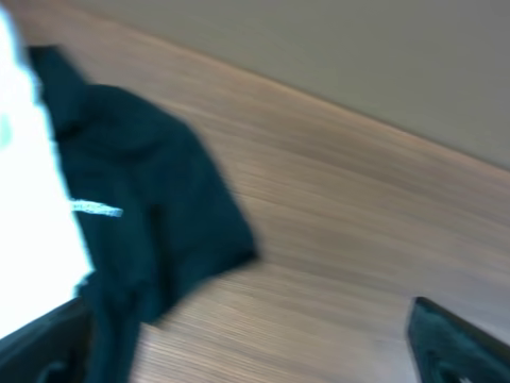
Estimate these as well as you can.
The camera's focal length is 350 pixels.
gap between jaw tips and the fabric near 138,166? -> 28.3 centimeters
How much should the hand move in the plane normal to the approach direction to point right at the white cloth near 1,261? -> left: 20.9 centimeters, then down: 10.4 centimeters
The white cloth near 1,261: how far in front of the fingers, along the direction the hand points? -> 15.9 centimeters
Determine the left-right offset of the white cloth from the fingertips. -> left: 20.9 centimeters
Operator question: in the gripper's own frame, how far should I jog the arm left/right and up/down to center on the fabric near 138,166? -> left: 11.5 centimeters, then down: 5.7 centimeters
